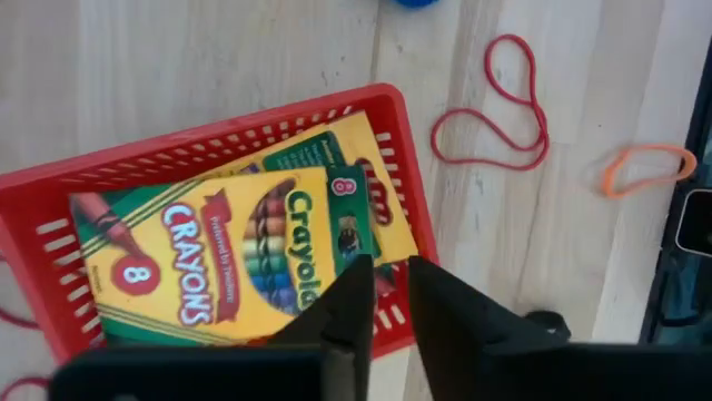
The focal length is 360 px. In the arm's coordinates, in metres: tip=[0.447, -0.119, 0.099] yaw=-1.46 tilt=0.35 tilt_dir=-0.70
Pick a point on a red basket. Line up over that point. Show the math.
Red basket: pixel (46, 264)
Spot straight below the gripper: (350, 233)
Error right in the image ~ -0.115 m
Error up in the image ~ -0.004 m
Image right, in the arm's axes = (cos(yaw), sin(yaw)) = (cos(-1.46), sin(-1.46)) = (0.111, -0.994)
Image up, in the arm's axes = (-sin(yaw), cos(yaw)) = (0.994, 0.111)
Move = error right * image right + error up * image up = -0.115 * (0.111, -0.994) + (-0.004) * (0.994, 0.111) = (-0.017, 0.114) m
Goal = tip + move = (0.447, -0.119) + (-0.017, 0.114) = (0.430, -0.005) m
Distance to move = sqrt((-0.017)**2 + 0.114**2) = 0.115 m
Lined up to begin with (within 0.02 m)? 0.115 >= 0.02, so no
